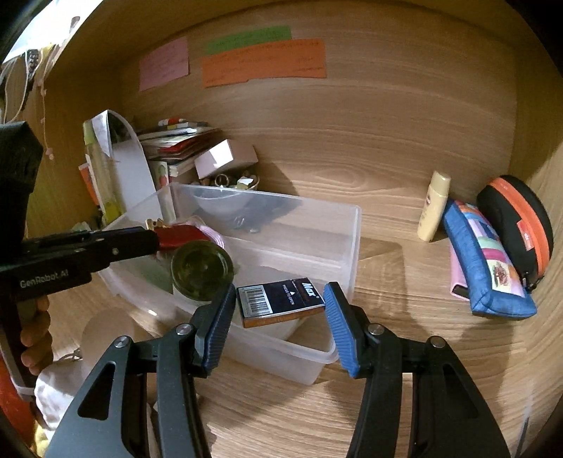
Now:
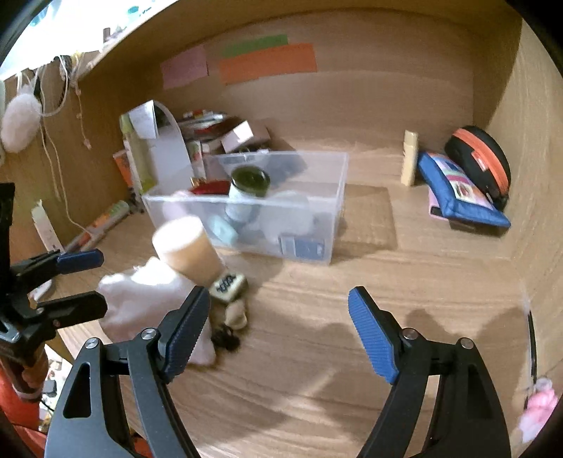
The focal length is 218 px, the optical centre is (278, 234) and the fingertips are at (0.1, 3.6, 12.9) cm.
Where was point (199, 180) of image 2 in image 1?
[154, 224]
